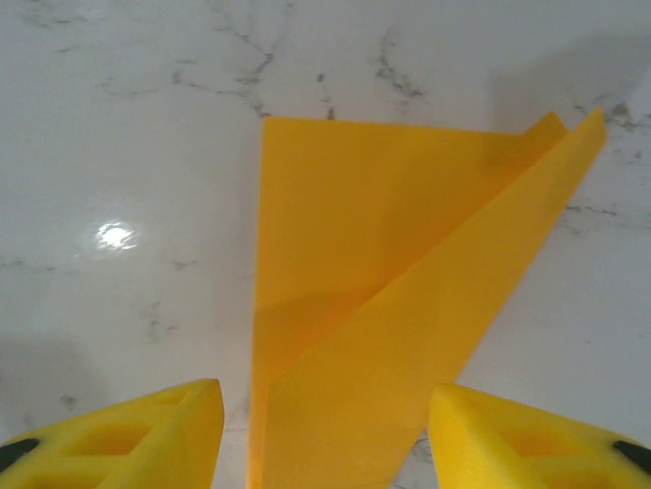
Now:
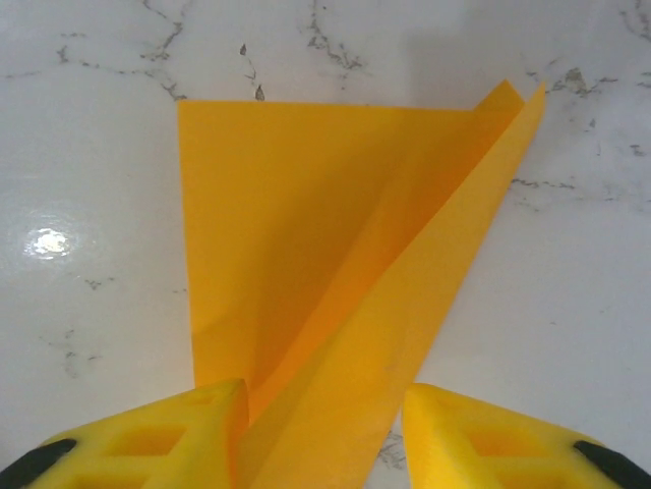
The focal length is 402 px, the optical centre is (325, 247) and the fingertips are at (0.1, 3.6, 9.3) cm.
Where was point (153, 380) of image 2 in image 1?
[217, 351]
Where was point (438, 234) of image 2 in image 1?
[481, 247]
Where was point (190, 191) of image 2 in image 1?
[266, 192]
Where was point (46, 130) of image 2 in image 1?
[156, 137]
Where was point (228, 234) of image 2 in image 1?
[294, 231]
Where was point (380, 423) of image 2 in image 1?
[412, 420]
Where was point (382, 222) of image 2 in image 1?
[430, 232]
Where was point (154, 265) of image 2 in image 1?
[229, 252]
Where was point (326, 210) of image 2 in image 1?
[380, 217]
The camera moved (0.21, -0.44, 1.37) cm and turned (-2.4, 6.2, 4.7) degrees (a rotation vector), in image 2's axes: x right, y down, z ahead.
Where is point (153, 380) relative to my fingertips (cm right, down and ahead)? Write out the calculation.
Same point in image 1: (217, 351)
Lens distortion: small
With the camera's turn undone = (217, 351) rotated by (2.4, -6.2, -4.7) degrees = (179, 347)
Shift in y = 347 - 380 = -33 px
Pixels from centre = 347 - 247 = 100 px
Depth = (focal length * move down - pixels from centre * move ahead) / shift = (402 * (-0.44) - 100 * 1.37) / (-33) = (-176.88 - 137) / (-33) = -313.88 / (-33) = 9.5 cm
Right of the camera = (x - centre x) * depth / focal length = (153 - 325) * 9.5 / 402 = -4.1 cm
Down from the camera = (y - centre y) * depth / focal length = (380 - 247) * 9.5 / 402 = 3.1 cm
From the fingertips = (right, down, depth) - fingertips = (-4.1, 3.1, 9.5) - (0.1, 3.6, 9.3) = (-4.2, -0.5, 0.2) cm
Between the fingers? maybe
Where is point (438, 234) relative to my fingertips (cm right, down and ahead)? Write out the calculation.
Same point in image 1: (481, 247)
Lens distortion: small
With the camera's turn undone = (481, 247) rotated by (2.4, -6.2, -4.7) degrees = (432, 220)
Shift in y = 220 - 234 = -14 px
Pixels from centre = 220 - 247 = -27 px
Depth = (focal length * move down - pixels from centre * move ahead) / shift = (402 * (-0.44) - (-27) * 1.37) / (-14) = (-176.88 - (-36.99)) / (-14) = -139.89 / (-14) = 10.0 cm
Right of the camera = (x - centre x) * depth / focal length = (438 - 325) * 10.0 / 402 = 2.8 cm
Down from the camera = (y - centre y) * depth / focal length = (234 - 247) * 10.0 / 402 = -0.3 cm
From the fingertips = (right, down, depth) - fingertips = (2.8, -0.3, 10.0) - (0.1, 3.6, 9.3) = (2.7, -3.9, 0.7) cm
Between the fingers? no
